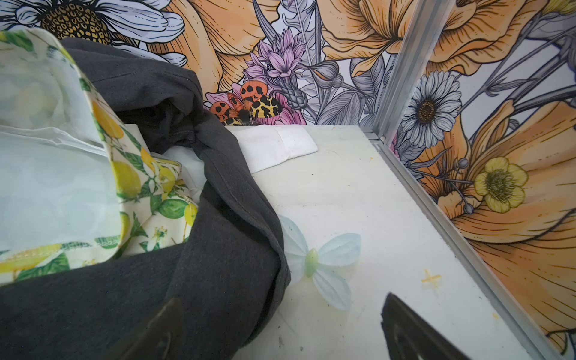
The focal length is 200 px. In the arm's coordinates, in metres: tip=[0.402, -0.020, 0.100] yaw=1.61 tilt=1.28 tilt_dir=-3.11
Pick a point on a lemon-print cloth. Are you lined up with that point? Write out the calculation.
Lemon-print cloth: pixel (97, 201)
Going straight down, the gripper lands at: (276, 351)
Offset right in the image ≈ -0.128 m
Offset up in the image ≈ 0.063 m
Image right, in the arm's axes = (cos(yaw), sin(yaw)) = (cos(1.61), sin(1.61)) = (-0.039, 0.999)
Image up, in the arm's axes = (-sin(yaw), cos(yaw)) = (-0.999, -0.039)
Move = offset right * image right + offset up * image up = -0.128 * (-0.039, 0.999) + 0.063 * (-0.999, -0.039) = (-0.058, -0.130) m
Goal = tip + move = (0.402, -0.020) + (-0.058, -0.130) = (0.344, -0.150) m
Distance to move = sqrt((-0.058)^2 + (-0.130)^2) = 0.142 m
Lined up (within 0.02 m)? 0.142 >= 0.02, so no
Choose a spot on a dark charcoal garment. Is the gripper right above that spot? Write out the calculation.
Dark charcoal garment: pixel (67, 314)
Going straight down, the gripper lands at: (276, 351)
Offset right in the image ≈ -0.112 m
Offset up in the image ≈ 0.001 m
Image right, in the arm's axes = (cos(yaw), sin(yaw)) = (cos(1.61), sin(1.61)) = (-0.039, 0.999)
Image up, in the arm's axes = (-sin(yaw), cos(yaw)) = (-0.999, -0.039)
Move = offset right * image right + offset up * image up = -0.112 * (-0.039, 0.999) + 0.001 * (-0.999, -0.039) = (0.003, -0.112) m
Goal = tip + move = (0.402, -0.020) + (0.003, -0.112) = (0.405, -0.132) m
Distance to move = sqrt(0.003^2 + (-0.112)^2) = 0.112 m
Lined up (within 0.02 m)? 0.112 >= 0.02, so no
